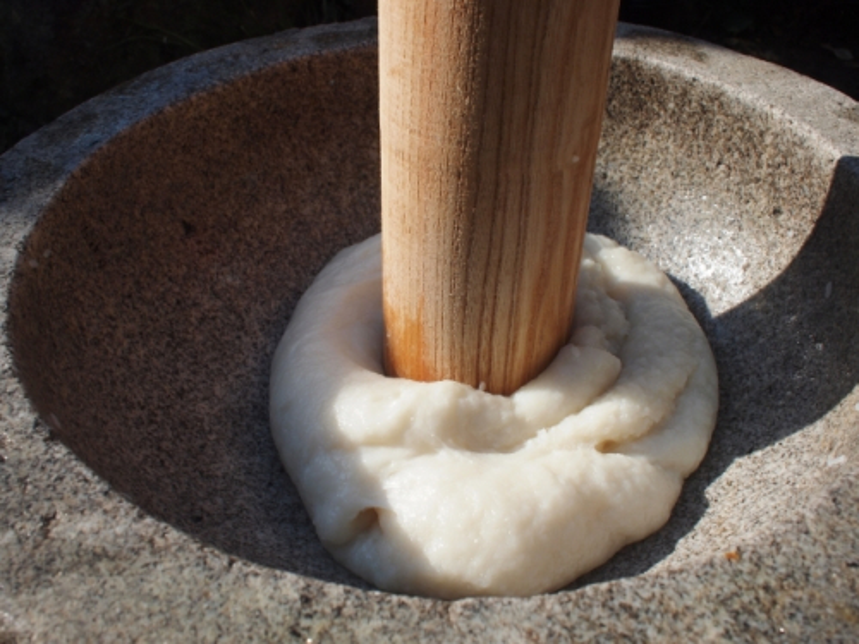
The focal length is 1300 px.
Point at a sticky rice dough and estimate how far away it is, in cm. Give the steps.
Pixel: (493, 449)
Opposite edges: (280, 455), (713, 411)
Size in pixels = √((713 - 280)² + (455 - 411)²) = 435 px
Physical size ≈ 19.5 cm
Depth = focal length × physical size / size in pixels = 1300 × 19.5 / 435 = 58.3 cm
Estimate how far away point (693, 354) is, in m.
0.631
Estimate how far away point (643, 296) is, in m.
0.668
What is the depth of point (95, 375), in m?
0.592
